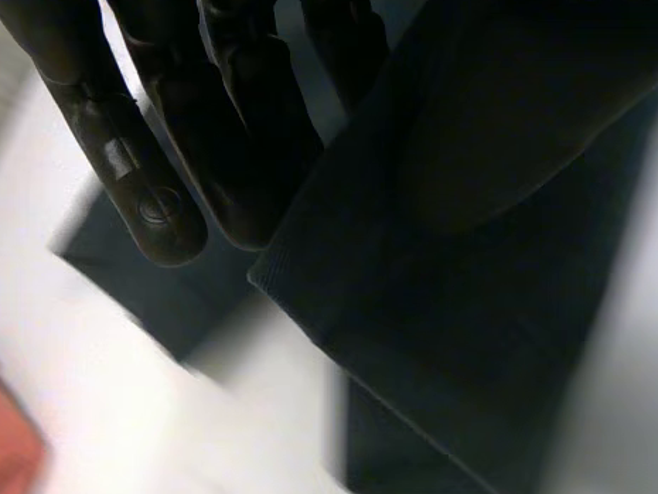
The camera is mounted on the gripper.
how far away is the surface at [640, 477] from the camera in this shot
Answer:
From the look of it, the surface at [640, 477] is 178 millimeters from the camera.
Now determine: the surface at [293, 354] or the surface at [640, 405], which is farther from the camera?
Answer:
Of the surface at [293, 354] and the surface at [640, 405], the camera is farther from the surface at [293, 354].
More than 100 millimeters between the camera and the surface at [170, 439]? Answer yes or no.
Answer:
Yes
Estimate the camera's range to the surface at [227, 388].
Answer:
The depth of the surface at [227, 388] is 299 millimeters.
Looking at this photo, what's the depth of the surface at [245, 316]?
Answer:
The depth of the surface at [245, 316] is 308 millimeters.
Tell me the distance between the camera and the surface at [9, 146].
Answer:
The surface at [9, 146] lies at roughly 682 millimeters from the camera.
